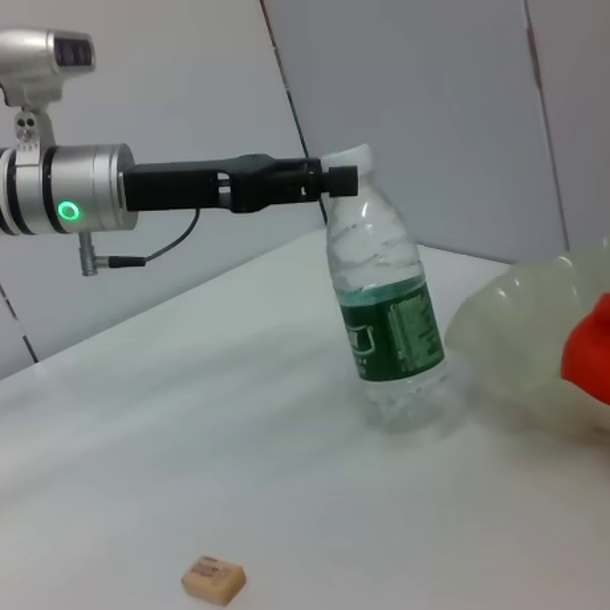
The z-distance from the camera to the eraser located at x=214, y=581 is 18.4 in.
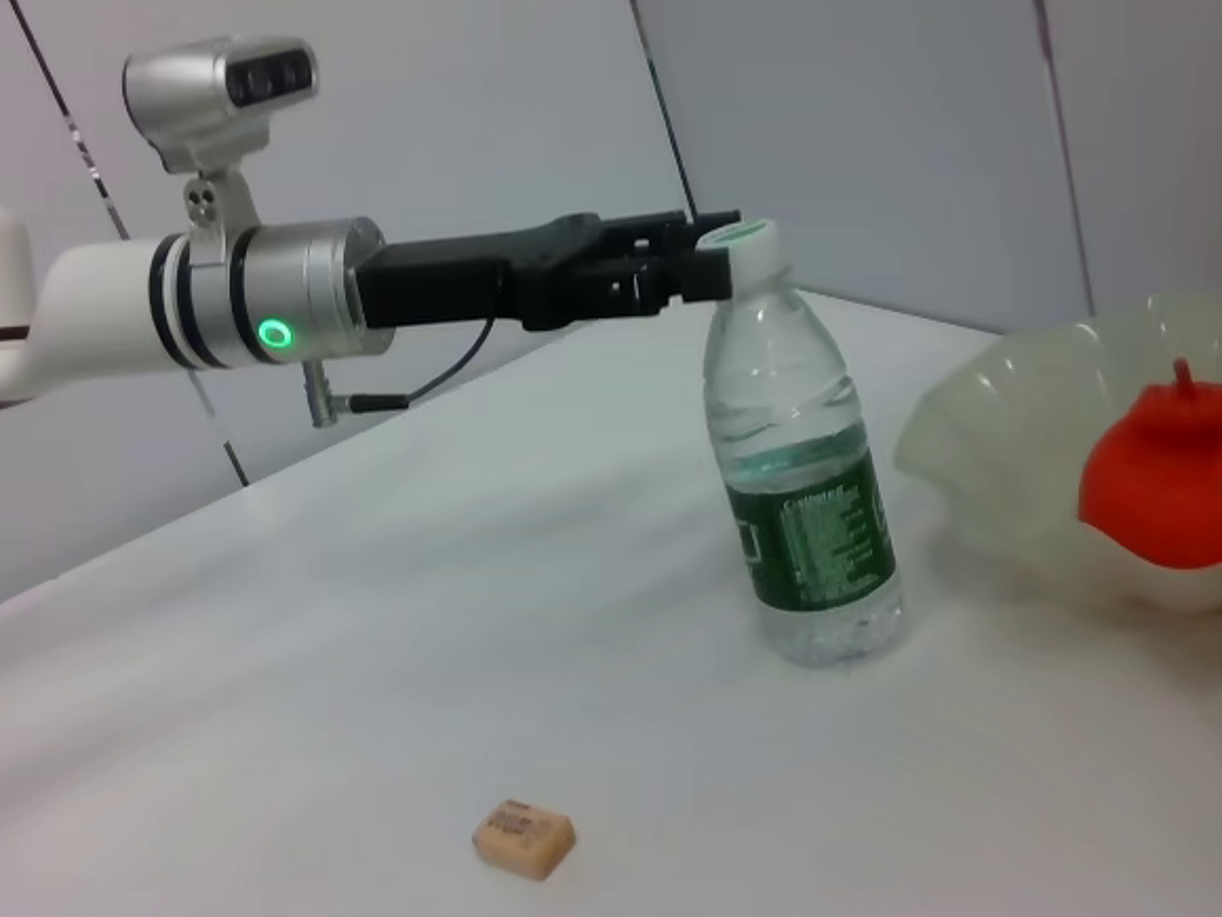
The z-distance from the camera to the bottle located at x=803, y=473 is 19.4 in.
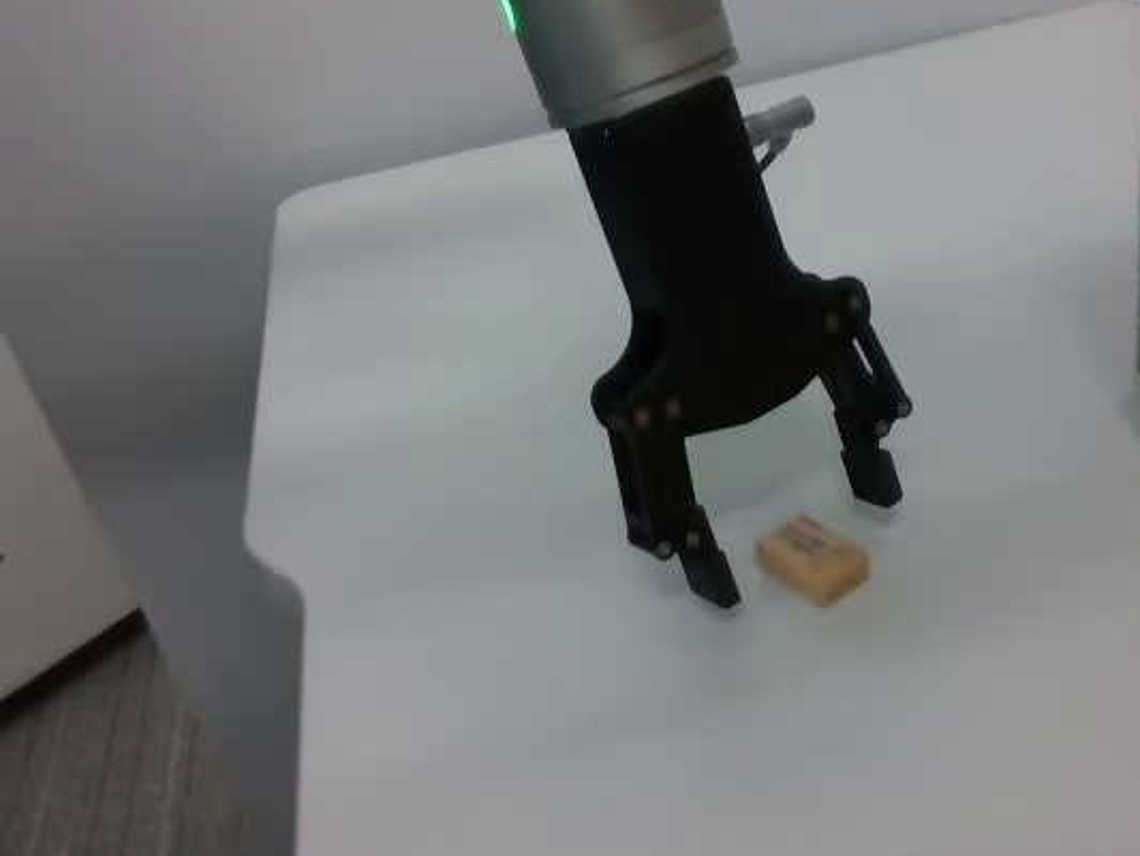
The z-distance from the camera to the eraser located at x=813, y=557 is 16.6 in.
